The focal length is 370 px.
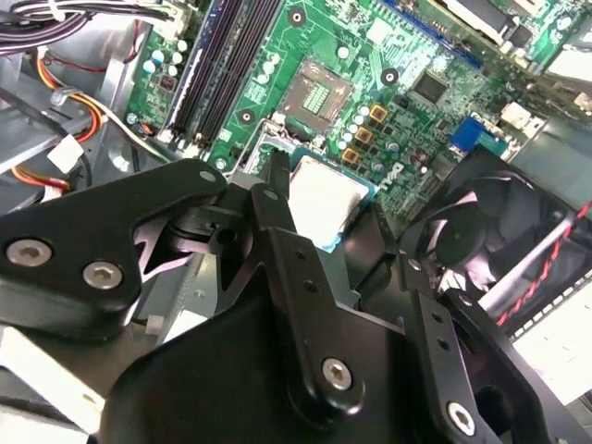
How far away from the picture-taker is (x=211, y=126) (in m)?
0.268

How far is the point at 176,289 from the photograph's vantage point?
1.057ft

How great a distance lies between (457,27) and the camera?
18.2 centimetres

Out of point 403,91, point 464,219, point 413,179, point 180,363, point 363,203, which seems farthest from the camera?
point 413,179

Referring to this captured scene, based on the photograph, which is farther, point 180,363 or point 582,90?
point 582,90

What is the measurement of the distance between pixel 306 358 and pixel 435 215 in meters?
0.205

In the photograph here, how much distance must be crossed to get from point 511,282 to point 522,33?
6.96 inches

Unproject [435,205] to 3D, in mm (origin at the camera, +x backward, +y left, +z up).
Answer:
(-246, -94, 9)

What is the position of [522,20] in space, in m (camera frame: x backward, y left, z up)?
(-0.237, -0.149, 0.130)

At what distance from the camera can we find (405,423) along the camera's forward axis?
0.232 feet

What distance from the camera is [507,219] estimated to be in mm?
189

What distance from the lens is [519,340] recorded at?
0.543 feet

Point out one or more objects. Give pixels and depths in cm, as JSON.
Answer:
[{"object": "round black fan", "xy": [462, 236], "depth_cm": 20.3}]

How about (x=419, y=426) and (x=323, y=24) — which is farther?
(x=323, y=24)

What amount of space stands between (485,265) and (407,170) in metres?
0.118

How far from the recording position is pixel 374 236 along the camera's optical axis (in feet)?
0.461

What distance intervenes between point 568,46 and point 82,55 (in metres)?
0.337

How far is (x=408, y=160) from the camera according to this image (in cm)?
28.6
